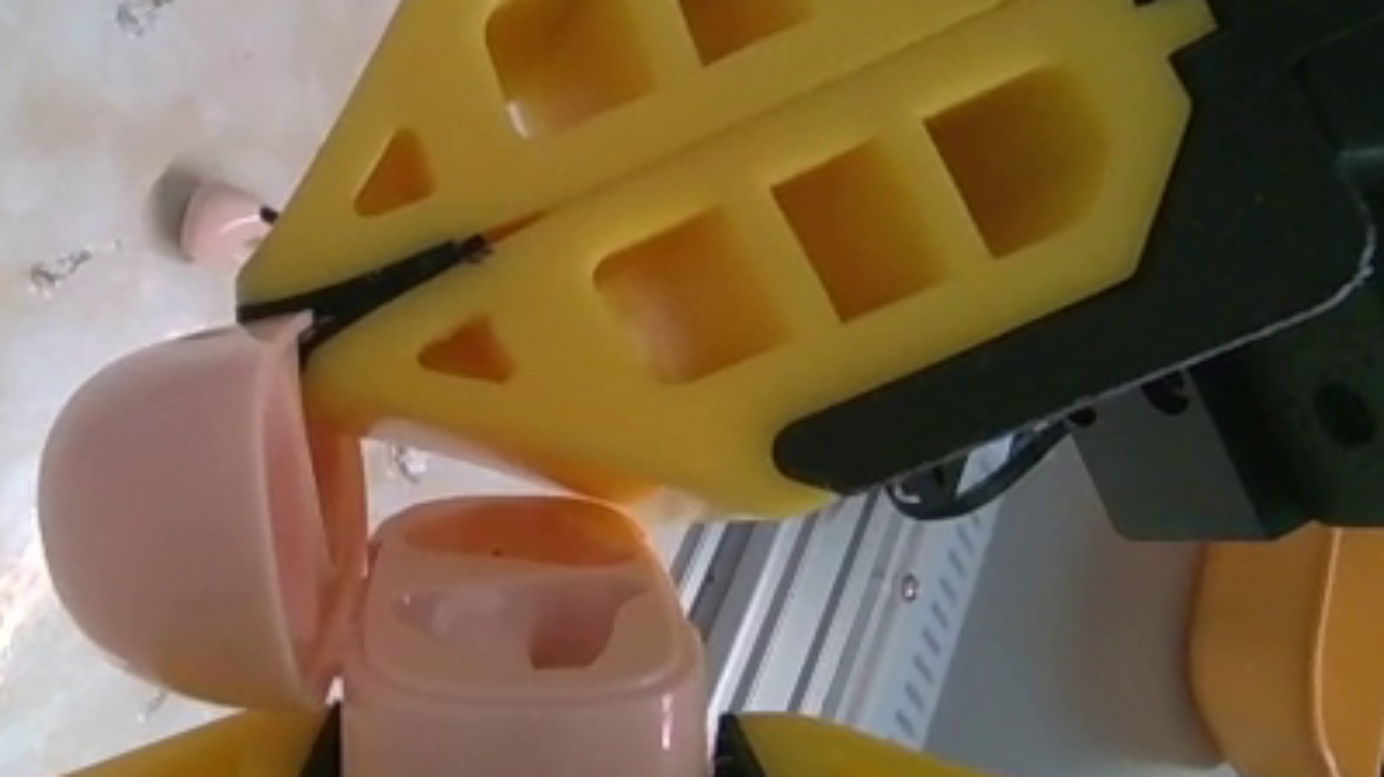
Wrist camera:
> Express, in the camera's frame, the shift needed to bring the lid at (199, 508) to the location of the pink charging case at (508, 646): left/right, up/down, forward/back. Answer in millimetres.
19 to the right, 7 down, 5 back
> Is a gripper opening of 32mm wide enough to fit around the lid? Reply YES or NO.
YES
